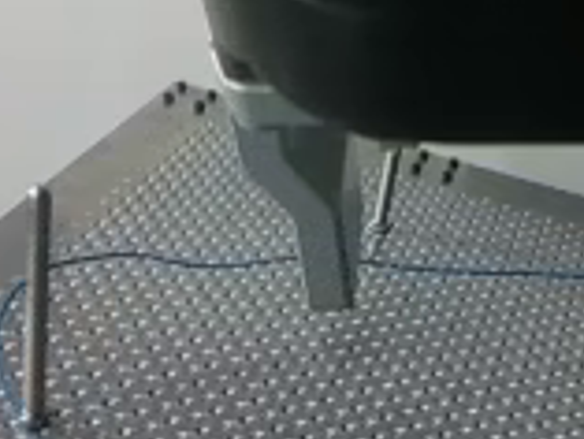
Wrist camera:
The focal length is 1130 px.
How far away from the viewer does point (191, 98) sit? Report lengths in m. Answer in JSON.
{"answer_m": 1.093}
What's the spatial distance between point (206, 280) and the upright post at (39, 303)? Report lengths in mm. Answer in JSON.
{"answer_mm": 202}
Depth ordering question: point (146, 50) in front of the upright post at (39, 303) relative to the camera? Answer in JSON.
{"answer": false}
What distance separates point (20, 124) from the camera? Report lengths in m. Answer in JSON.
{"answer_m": 1.796}
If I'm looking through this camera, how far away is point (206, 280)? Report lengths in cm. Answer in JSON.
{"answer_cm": 83.8}
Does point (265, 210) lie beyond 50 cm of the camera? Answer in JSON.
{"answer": true}
